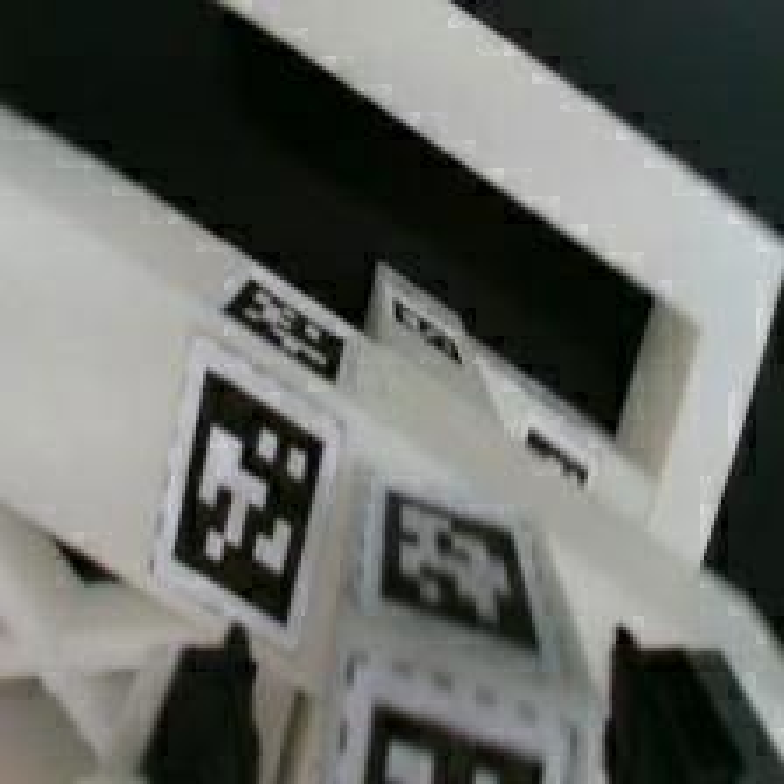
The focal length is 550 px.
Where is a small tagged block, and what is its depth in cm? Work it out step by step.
Pixel: (253, 467)
Opposite edges: (168, 479), (323, 507)
Size in the image = sqrt((323 - 168)^2 + (507 - 479)^2) = 158 px
True size: about 2.6 cm
Depth = focal length * true size / size in the image = 550 * 2.6 / 158 = 9.1 cm
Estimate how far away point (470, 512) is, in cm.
8.9
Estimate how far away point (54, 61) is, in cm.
17.4
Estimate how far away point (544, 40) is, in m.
0.18
